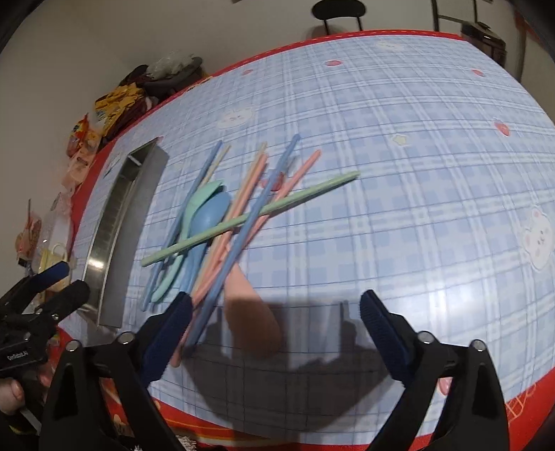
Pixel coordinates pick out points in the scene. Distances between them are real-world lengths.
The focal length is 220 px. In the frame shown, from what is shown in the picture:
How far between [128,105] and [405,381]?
3.431 feet

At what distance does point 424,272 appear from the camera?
0.418 ft

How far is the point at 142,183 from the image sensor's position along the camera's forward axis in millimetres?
261

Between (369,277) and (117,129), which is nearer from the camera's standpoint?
(369,277)

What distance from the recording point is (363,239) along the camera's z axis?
0.155 meters

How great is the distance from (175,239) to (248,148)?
13.4cm

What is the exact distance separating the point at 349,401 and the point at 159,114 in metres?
0.639

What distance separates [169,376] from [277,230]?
18.2 cm

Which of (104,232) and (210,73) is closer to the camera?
(104,232)

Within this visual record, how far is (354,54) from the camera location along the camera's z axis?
0.902 ft

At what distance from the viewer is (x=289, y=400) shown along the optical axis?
121 millimetres

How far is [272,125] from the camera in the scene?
250 millimetres

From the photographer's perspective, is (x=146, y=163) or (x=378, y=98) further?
(x=146, y=163)

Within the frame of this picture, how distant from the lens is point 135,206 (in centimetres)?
24.9

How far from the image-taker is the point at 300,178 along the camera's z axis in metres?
0.198

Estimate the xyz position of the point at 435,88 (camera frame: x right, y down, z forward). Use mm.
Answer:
(209, -182, 188)

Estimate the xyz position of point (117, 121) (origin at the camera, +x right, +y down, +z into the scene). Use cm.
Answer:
(-64.2, -42.5, 63.4)

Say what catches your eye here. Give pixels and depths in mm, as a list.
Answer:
- pink spoon (252, 314): 143 mm
